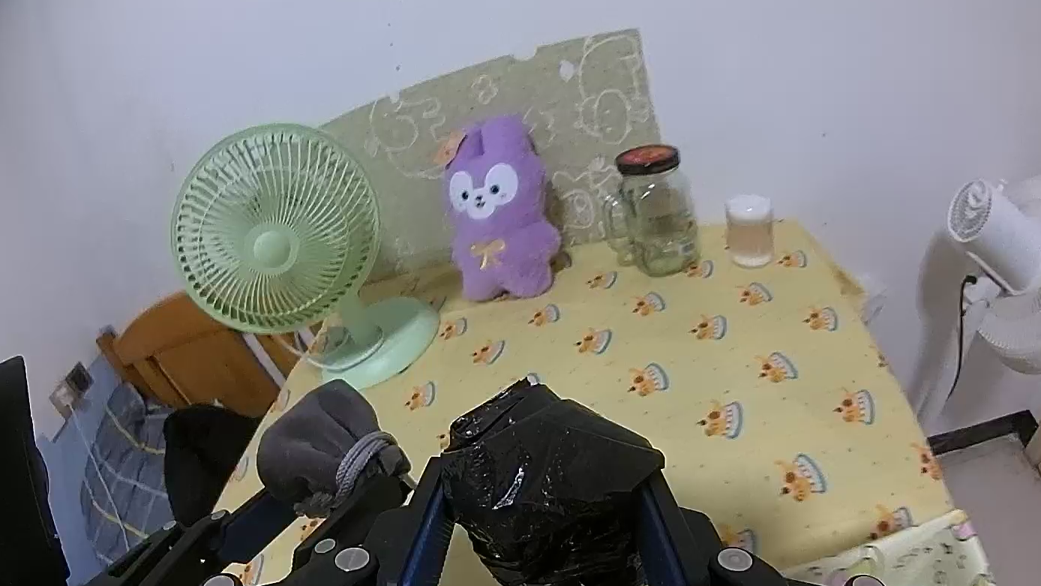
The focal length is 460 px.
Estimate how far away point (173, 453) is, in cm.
70.4
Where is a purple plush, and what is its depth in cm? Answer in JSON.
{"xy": [506, 244], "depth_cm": 52.6}
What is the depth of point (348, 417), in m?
0.167
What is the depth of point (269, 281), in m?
0.374
